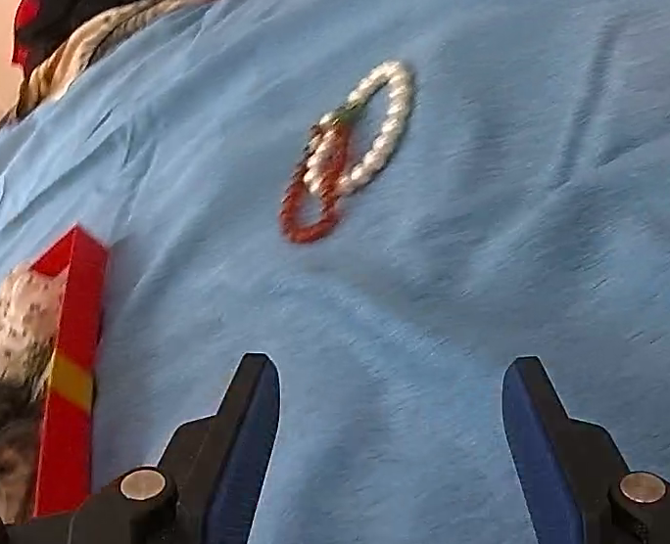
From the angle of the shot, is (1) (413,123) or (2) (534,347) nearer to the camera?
(2) (534,347)

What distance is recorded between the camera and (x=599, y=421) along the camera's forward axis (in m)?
0.15

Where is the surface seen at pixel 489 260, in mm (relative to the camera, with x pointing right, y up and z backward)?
(55, 4, -210)

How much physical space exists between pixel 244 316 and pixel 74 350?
12.1cm

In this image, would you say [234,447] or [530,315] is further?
[530,315]

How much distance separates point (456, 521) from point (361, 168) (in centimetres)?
17.3

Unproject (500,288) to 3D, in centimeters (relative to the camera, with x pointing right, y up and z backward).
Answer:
(5.6, -0.6, -20.1)

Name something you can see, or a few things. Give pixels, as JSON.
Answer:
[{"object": "overlapping pearl bracelet", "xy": [378, 124]}]

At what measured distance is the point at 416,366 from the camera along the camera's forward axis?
20.5cm

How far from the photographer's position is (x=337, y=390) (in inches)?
8.77

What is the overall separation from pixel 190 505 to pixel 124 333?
28.1cm

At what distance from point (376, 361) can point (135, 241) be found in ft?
0.79

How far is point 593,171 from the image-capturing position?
199 mm

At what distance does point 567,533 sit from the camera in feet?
0.24

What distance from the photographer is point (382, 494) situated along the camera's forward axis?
18.6 cm

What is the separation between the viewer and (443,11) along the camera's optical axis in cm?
30.8

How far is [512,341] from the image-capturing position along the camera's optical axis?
0.610ft

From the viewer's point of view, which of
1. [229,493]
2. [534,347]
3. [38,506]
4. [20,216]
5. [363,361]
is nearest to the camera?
[229,493]
